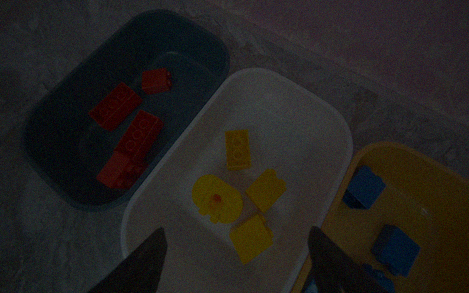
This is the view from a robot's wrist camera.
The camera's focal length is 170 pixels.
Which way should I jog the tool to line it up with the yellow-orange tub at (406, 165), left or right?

right

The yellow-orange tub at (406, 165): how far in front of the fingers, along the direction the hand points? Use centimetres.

9

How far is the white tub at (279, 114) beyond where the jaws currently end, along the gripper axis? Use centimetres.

18

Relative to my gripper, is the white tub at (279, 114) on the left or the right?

right

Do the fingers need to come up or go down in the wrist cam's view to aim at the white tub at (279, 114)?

up

